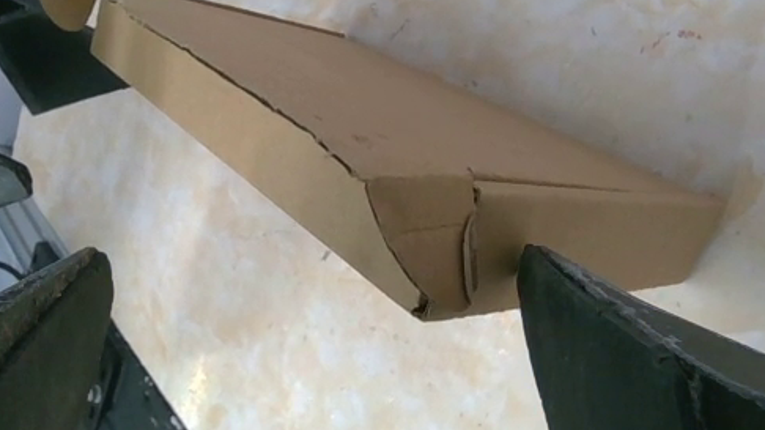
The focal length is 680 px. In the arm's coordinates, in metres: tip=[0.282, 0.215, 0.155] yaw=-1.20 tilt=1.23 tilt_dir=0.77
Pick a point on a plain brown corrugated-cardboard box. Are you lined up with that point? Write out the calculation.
Plain brown corrugated-cardboard box: pixel (427, 181)
Where the gripper would land, going straight down: (609, 276)
Gap right in the image ≈ 0.023 m, after correcting for the viewing angle (in raw pixels, the point is left of the landing spot)
Gap up in the image ≈ 0.016 m
Image right, in the arm's axes = (cos(yaw), sin(yaw)) = (cos(-1.20), sin(-1.20)) = (0.362, -0.932)
Image up, in the arm's axes = (-sin(yaw), cos(yaw)) = (0.932, 0.362)
Move = gap right * image right + gap up * image up = 0.023 * (0.362, -0.932) + 0.016 * (0.932, 0.362) = (0.023, -0.016) m
New position = tip + move = (0.282, 0.215) + (0.023, -0.016) = (0.305, 0.199) m
Distance to move = sqrt(0.023^2 + (-0.016)^2) = 0.028 m
Lined up (within 0.02 m)? 0.028 >= 0.02, so no
